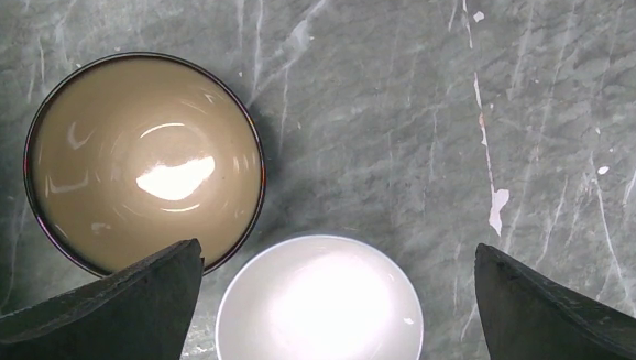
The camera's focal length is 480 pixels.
extra camera distance the point at 634,13 compared to the point at 134,293 = 21.2 cm
range to the point at 313,8 = 31.6 cm
camera-to-point at 470,139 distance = 32.5 cm
the point at 159,277 vs the point at 494,170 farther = the point at 494,170
the point at 190,20 distance to camera = 31.5 cm
